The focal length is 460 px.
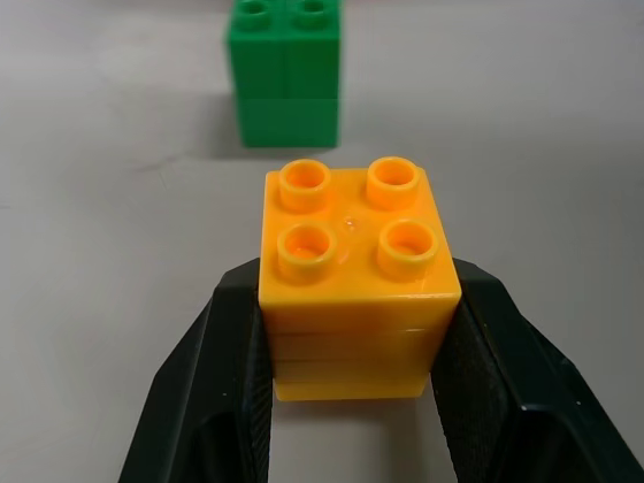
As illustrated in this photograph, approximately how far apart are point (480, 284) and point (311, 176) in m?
0.036

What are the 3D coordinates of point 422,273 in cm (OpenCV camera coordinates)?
(1.6, 0.5, 7.3)

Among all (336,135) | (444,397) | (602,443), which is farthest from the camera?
(336,135)

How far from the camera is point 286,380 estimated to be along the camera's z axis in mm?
91

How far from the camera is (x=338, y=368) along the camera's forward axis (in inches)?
3.44

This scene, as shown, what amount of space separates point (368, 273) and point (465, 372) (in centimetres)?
2.2

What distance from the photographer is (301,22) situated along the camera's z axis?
0.122 metres

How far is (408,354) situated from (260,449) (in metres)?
0.031

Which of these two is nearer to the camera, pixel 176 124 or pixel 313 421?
pixel 313 421

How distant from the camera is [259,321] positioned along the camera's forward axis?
0.236 feet

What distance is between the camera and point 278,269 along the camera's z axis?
7.5 centimetres

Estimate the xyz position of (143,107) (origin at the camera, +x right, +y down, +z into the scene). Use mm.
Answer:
(-66, -49, 164)

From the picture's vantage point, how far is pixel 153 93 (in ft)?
0.551

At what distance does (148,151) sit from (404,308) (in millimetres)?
113

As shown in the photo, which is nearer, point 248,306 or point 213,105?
point 248,306

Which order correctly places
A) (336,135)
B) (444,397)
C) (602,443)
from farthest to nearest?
(336,135) > (444,397) > (602,443)

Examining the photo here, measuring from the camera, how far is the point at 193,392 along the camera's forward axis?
0.059 meters

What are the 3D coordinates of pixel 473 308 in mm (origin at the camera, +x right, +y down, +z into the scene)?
(24, 11, 71)

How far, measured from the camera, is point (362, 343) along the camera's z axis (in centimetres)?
8.0

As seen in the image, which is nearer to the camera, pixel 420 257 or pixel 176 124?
pixel 420 257

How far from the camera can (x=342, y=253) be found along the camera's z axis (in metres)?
0.077
